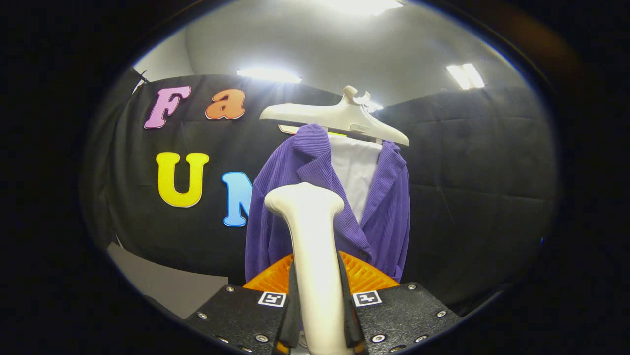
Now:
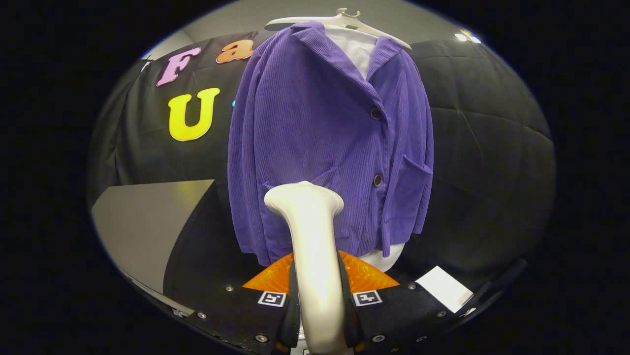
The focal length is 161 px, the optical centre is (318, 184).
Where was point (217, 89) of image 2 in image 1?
[206, 157]
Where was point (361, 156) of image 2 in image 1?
hidden
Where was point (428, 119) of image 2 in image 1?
[407, 234]
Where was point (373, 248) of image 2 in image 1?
hidden
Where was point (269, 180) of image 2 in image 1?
hidden
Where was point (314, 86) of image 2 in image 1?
hidden
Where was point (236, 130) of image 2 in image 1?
[251, 269]
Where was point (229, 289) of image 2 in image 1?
on the gripper
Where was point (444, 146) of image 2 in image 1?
[421, 222]
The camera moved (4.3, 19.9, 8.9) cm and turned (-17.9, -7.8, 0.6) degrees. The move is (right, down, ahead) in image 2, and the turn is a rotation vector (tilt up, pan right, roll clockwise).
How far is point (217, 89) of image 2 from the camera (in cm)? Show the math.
Match in image 1: (206, 157)
Lens distortion: too large to triangulate
Estimated depth ≈ 57.3 cm
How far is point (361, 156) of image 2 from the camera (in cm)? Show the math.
Match in image 1: hidden, so can't triangulate
Estimated depth ≈ 24.7 cm
